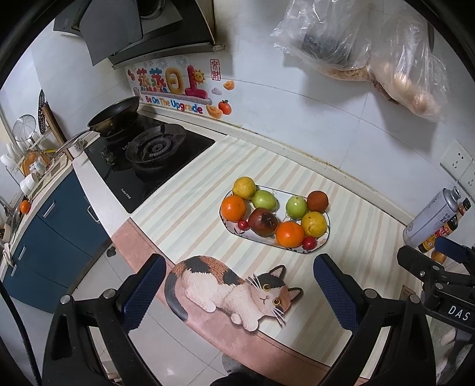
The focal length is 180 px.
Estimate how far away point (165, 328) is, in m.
0.883
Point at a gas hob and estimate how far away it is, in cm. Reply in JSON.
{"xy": [148, 166], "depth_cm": 58.5}
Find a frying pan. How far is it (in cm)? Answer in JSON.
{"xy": [114, 117], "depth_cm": 61.1}
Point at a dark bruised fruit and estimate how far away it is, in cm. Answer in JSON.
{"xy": [262, 221], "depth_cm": 38.0}
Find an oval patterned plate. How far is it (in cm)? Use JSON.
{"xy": [324, 241], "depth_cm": 38.6}
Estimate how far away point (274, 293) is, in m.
0.350
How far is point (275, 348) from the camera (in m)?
0.275
